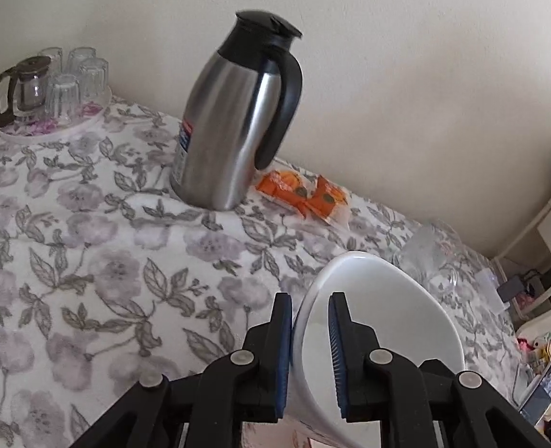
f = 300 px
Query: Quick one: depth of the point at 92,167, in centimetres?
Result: Close to 39.0 centimetres.
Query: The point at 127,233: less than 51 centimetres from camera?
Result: Yes.
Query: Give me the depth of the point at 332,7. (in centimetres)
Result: That's 40.6 centimetres.
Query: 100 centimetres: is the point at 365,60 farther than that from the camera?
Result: No.
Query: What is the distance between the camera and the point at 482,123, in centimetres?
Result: Estimated at 48.8 centimetres.
